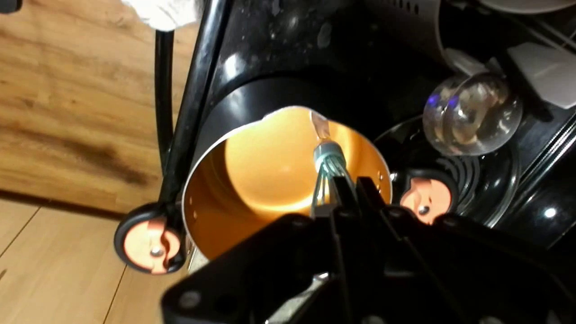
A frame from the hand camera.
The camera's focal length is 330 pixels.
1. Based on this photo, what's the distance between the surface at column 142, row 92 and the surface at column 110, row 173 (cm)? Return JSON.
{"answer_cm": 45}
2. The surface at column 136, row 281 vs the surface at column 110, row 173: is the first one nearer the camera? Return JSON.
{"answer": true}
3. depth of the surface at column 231, row 242 relative to the surface at column 236, row 125, how much more
Answer in cm. Return JSON.
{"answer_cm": 13}
4. Looking at this photo, is the surface at column 121, row 307 or the surface at column 208, row 105 farther from where the picture was taken? Return JSON.
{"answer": "surface at column 121, row 307"}
